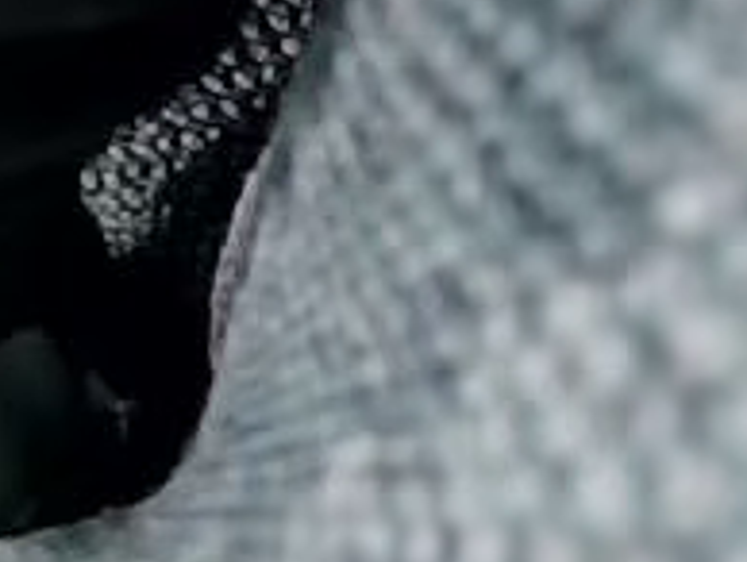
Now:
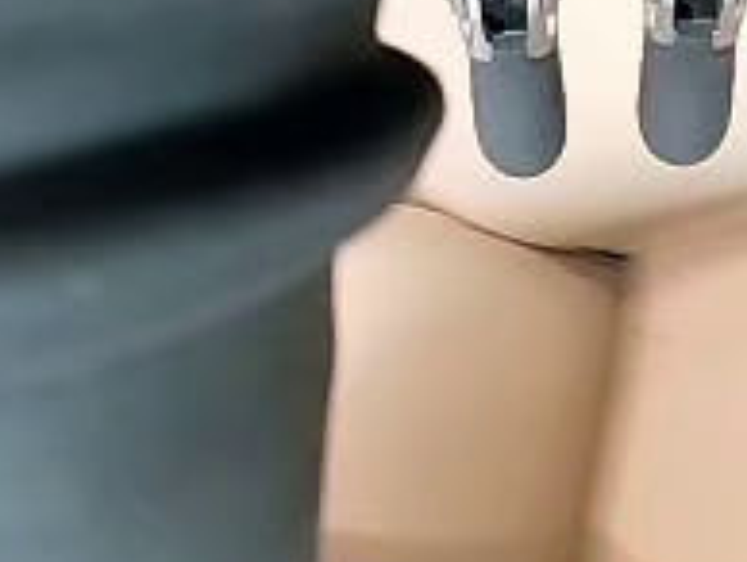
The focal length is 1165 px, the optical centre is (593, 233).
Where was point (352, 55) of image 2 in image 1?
on the gripper
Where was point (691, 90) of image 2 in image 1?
moved
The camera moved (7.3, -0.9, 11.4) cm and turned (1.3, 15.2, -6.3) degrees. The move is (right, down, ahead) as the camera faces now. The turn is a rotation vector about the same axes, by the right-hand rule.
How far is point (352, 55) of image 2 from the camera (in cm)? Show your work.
Match in image 1: it moves with the camera, so can't triangulate
Estimated depth ~ 6.1 cm
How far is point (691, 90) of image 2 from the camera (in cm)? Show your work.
Match in image 1: it moved, so can't triangulate
Estimated depth ~ 18.0 cm
